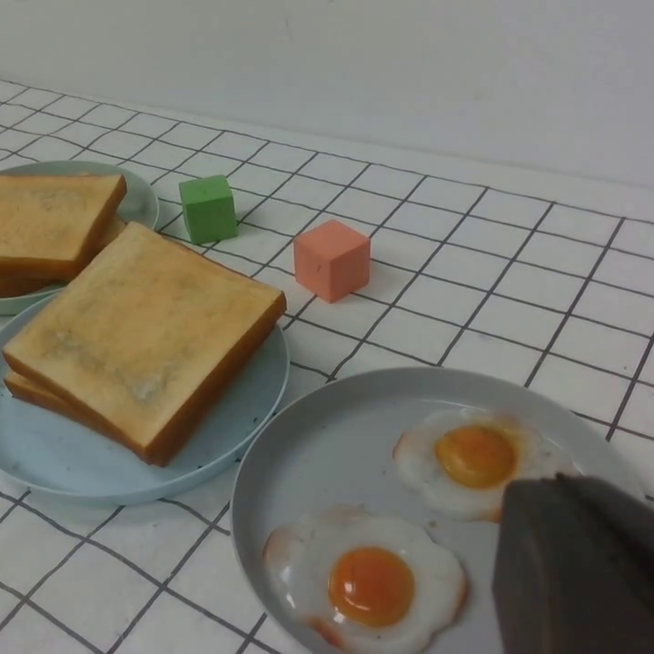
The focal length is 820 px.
For the grey plate at pixel (318, 464) to get to the green cube at pixel (205, 193), it must be dragged across the image to the left.
To reach the round light-blue speckled plate at pixel (60, 460), the grey plate at pixel (318, 464) would have to move horizontally in the image, toward the left.
Along the image's vertical axis, the green cube at pixel (205, 193) is displaced from the grey plate at pixel (318, 464) in this direction: up.
Toward the green cube at pixel (205, 193), the round light-blue speckled plate at pixel (60, 460) must move in the image in this vertical direction: up.
